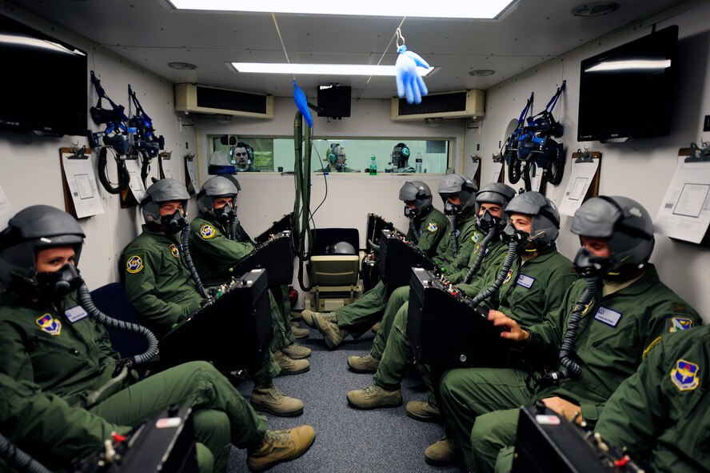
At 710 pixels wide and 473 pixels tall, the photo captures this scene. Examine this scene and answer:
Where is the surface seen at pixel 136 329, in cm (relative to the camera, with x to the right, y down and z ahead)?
(-104, 44, 194)

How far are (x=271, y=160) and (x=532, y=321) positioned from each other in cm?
371

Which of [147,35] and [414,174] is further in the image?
[414,174]

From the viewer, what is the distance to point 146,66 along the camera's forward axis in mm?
3271

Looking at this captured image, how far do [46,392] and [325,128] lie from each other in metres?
3.93

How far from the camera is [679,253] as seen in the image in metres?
1.92

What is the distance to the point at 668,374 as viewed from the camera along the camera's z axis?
140 cm

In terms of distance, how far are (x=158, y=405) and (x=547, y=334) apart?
189cm

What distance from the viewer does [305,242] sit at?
4797 mm

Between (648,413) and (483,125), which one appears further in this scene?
(483,125)

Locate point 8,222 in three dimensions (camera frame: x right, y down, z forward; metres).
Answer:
(-1.46, -0.06, 1.71)

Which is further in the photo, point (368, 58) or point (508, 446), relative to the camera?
point (368, 58)

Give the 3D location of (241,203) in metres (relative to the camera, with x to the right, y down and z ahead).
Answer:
(-1.37, -0.39, 4.86)

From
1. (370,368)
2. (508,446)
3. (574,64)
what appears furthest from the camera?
(370,368)

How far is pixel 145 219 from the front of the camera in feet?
9.05

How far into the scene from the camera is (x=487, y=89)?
13.9 feet

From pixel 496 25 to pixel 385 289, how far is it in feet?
7.12

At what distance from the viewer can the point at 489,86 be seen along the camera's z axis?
4.08 m

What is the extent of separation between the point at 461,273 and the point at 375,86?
205 cm

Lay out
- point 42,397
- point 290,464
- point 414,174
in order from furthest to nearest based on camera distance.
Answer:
point 414,174, point 290,464, point 42,397

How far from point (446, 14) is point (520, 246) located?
1.35 meters

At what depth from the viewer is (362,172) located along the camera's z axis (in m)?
4.99

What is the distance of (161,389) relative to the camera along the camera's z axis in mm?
1800
